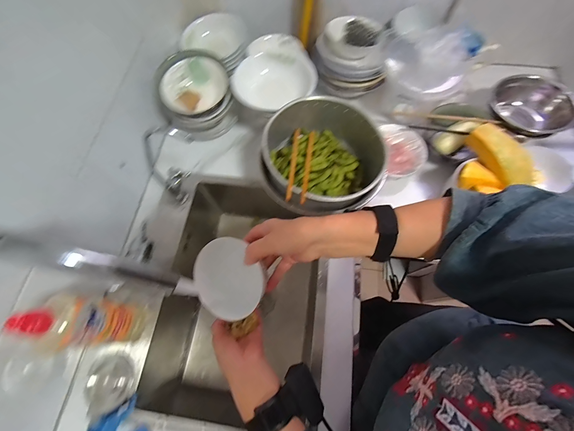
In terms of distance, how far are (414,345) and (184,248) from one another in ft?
1.604

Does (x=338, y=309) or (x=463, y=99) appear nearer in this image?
(x=338, y=309)

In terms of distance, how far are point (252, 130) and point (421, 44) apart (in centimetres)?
41.1

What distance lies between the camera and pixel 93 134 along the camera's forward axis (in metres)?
0.491

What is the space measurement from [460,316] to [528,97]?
588 millimetres

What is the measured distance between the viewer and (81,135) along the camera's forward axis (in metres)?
0.475

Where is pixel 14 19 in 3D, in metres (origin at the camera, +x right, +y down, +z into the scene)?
(-0.407, -0.293, 0.385)

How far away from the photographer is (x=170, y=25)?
64.0 centimetres

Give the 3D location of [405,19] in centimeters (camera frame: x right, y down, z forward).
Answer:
(30.3, -50.2, 66.1)

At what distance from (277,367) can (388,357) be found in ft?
0.823

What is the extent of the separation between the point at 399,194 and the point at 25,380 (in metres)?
0.825

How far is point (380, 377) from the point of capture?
0.411m

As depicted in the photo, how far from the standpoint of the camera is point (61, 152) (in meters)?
0.453

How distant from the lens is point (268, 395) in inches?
13.65

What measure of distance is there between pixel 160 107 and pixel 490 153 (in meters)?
0.722

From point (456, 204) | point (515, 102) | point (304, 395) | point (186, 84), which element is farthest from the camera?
point (515, 102)

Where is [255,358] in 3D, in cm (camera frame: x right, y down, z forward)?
(-4.7, 21.0, 37.9)

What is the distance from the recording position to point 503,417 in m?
0.196

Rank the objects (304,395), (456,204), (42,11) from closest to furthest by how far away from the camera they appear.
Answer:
(456,204), (304,395), (42,11)

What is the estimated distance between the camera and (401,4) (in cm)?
66.8

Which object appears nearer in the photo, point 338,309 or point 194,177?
point 338,309

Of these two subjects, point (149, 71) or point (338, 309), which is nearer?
point (338, 309)

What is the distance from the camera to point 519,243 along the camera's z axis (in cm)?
24.0
